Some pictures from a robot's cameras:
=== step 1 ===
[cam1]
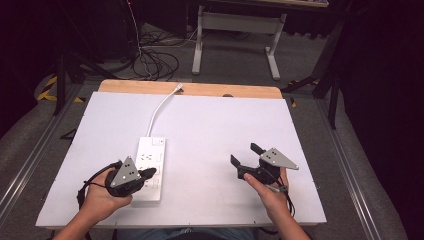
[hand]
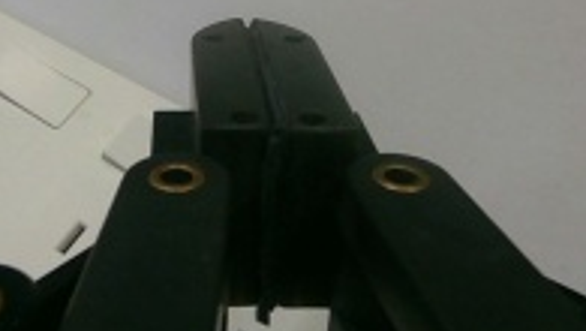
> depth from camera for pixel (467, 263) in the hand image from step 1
about 0.068 m
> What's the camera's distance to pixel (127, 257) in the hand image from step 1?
about 0.064 m
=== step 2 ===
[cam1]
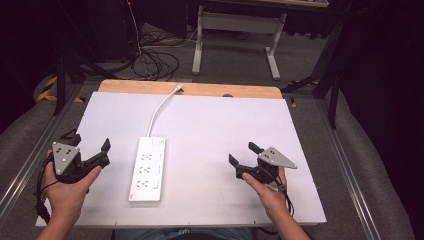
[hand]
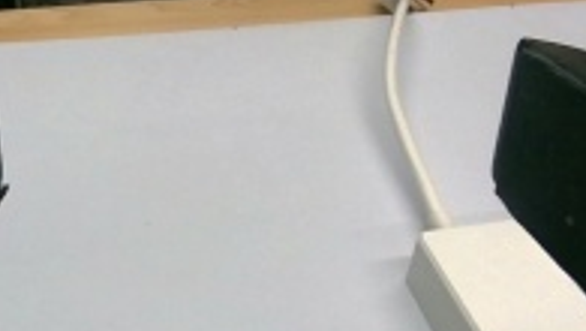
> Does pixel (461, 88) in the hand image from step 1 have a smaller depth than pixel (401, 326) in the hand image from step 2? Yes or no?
yes
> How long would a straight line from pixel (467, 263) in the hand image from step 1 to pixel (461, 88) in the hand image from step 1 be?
about 0.129 m
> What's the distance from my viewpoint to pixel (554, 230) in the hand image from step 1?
about 0.168 m
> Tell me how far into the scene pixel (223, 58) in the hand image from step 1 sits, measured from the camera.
about 0.104 m
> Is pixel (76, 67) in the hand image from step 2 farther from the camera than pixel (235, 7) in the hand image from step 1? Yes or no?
yes
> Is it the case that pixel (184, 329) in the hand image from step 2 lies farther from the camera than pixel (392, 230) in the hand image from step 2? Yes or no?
no
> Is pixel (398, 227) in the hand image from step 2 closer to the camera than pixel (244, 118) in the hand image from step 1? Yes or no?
no
